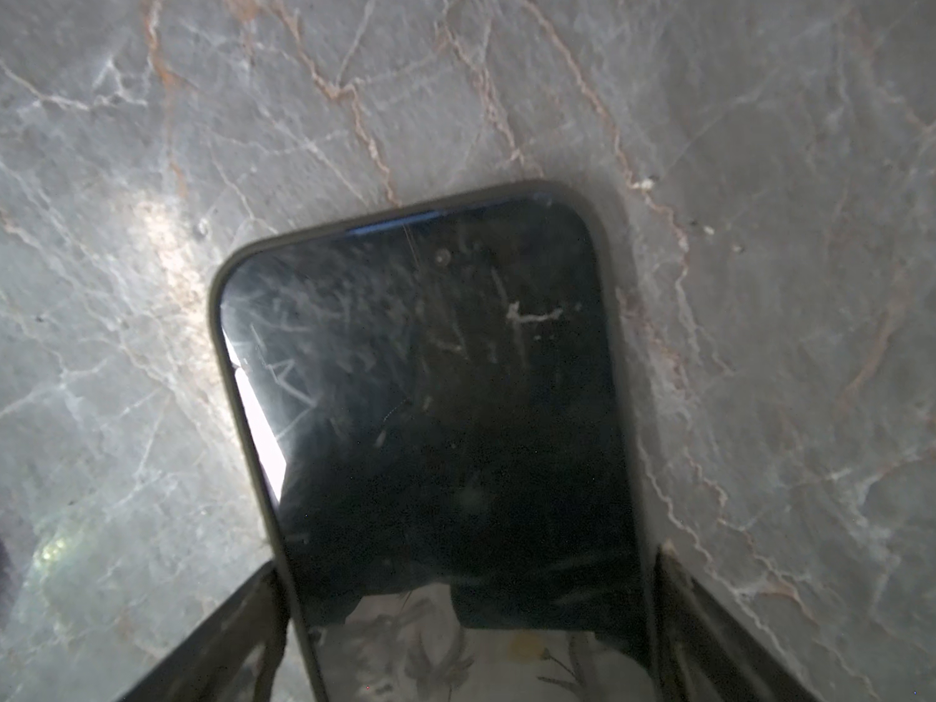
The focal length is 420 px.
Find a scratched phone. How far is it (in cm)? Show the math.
Pixel: (410, 332)
Opposite edges: (261, 503), (626, 453)
Span in pixels = sqrt((626 - 261)**2 + (503 - 453)**2) = 368 px
Real span ~ 7.3 cm
Depth = focal length * real span / span in pixels = 420 * 7.3 / 368 = 8.3 cm
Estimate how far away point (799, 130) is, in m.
0.08
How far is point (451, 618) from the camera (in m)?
0.09
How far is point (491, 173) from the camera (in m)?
0.09
